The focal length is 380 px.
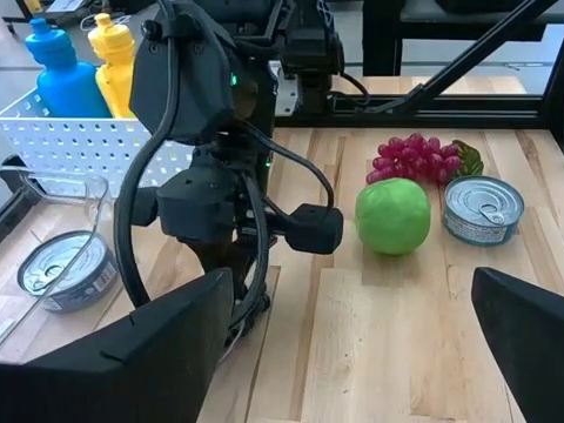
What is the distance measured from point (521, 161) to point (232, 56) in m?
0.439

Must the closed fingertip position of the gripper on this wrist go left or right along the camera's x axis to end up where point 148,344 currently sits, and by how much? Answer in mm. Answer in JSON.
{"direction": "left", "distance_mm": 44}

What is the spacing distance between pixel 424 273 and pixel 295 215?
0.555ft

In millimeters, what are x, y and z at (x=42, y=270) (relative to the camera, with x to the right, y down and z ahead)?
(-245, 61, 416)

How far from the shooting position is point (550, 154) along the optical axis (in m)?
0.496

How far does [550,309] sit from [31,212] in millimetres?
612

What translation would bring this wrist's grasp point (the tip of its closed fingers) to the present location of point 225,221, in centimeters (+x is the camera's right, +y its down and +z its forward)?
(-6.1, -1.3, 16.7)

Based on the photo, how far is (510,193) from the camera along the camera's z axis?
40.7cm

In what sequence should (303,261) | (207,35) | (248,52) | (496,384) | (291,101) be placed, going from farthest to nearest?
(291,101) → (303,261) → (496,384) → (248,52) → (207,35)

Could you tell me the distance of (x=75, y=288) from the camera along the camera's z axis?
0.396m

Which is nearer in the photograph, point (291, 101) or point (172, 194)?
point (172, 194)

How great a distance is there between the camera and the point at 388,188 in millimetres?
376

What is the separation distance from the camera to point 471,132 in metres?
0.555

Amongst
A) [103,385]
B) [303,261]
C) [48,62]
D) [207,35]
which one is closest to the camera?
[103,385]

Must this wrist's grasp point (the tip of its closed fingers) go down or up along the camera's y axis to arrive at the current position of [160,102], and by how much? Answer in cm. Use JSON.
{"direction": "up", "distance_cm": 8.9}

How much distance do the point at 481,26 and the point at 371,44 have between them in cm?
23.5

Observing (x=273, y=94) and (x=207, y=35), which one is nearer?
(x=207, y=35)

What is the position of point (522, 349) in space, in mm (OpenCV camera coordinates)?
(54, 31, 79)

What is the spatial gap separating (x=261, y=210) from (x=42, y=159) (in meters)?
0.372

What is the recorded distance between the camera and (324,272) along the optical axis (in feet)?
1.332

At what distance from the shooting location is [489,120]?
0.549 m

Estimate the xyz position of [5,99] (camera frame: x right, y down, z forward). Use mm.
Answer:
(-2062, -842, 3065)

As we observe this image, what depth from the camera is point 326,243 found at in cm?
29.5

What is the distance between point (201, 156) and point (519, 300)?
0.843 ft

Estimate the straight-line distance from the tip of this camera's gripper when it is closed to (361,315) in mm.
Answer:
272

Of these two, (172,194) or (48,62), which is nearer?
(172,194)

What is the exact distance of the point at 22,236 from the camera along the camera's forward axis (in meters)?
0.509
